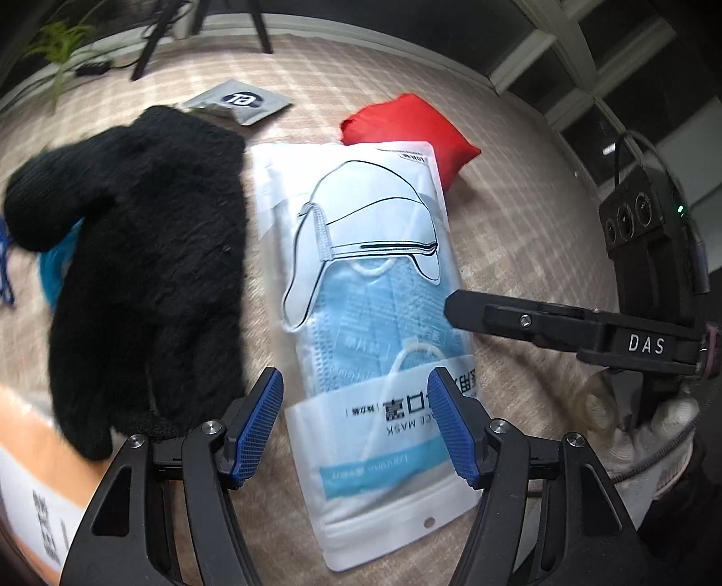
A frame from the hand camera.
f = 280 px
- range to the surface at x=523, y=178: 377 mm
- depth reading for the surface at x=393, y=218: 145 mm
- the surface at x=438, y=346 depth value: 140 mm
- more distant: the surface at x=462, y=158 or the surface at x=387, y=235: the surface at x=462, y=158
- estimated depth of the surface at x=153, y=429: 79 mm
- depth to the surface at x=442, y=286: 150 mm
